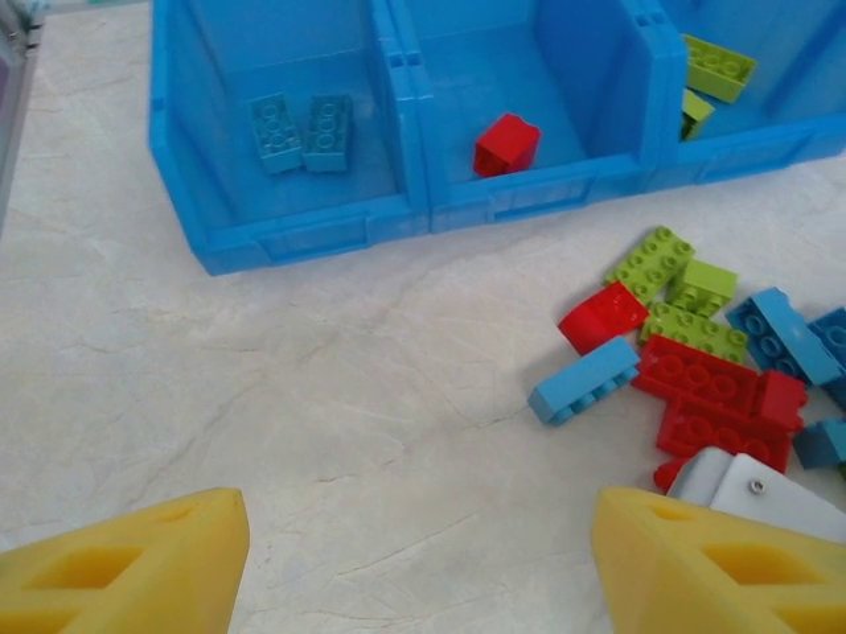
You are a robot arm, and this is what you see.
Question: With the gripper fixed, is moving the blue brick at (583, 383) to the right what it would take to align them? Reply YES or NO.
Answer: NO

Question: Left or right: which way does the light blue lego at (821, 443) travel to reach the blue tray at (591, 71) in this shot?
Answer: Left

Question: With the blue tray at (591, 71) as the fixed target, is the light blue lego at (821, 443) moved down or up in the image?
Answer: Up

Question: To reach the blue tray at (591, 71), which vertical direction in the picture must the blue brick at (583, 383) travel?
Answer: Up

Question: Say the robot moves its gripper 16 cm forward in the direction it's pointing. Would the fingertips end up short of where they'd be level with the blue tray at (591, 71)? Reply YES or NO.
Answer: YES

